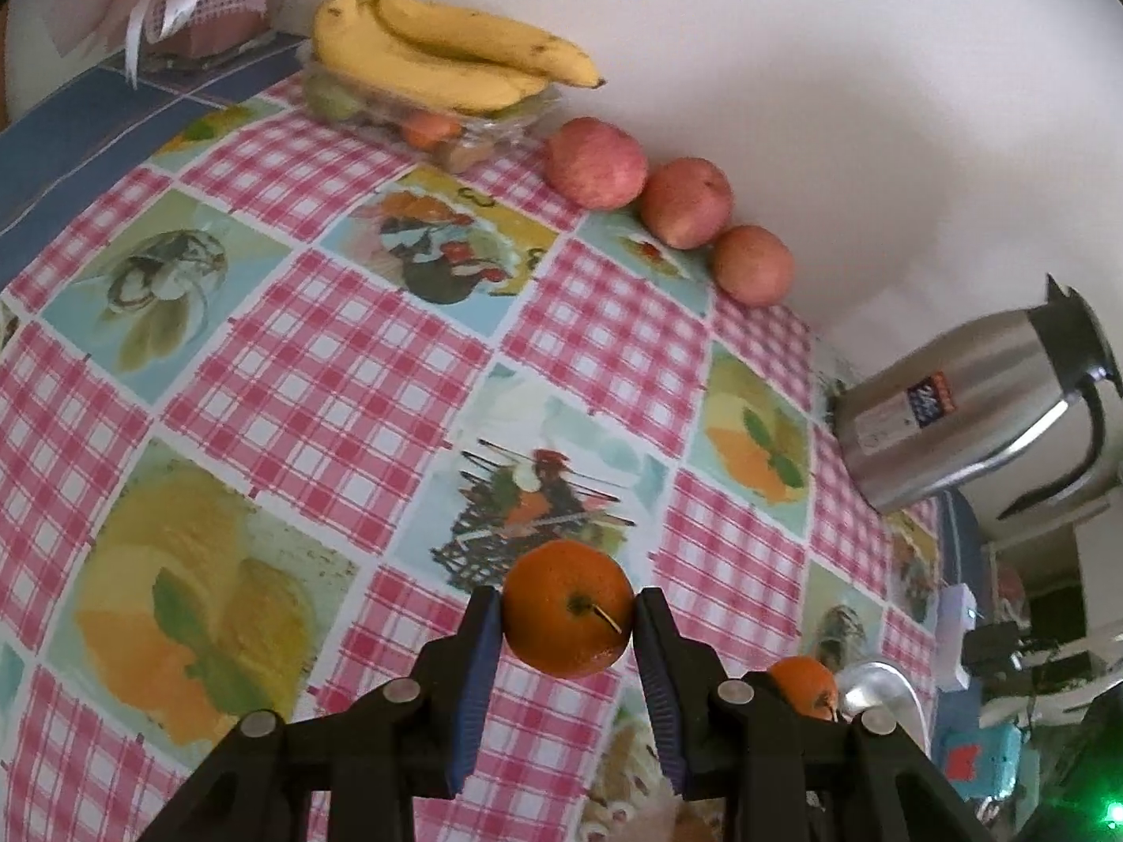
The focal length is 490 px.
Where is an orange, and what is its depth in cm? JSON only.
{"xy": [568, 598], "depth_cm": 11.5}
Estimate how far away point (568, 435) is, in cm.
25.4
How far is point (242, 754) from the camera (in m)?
0.05
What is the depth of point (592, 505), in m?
0.25
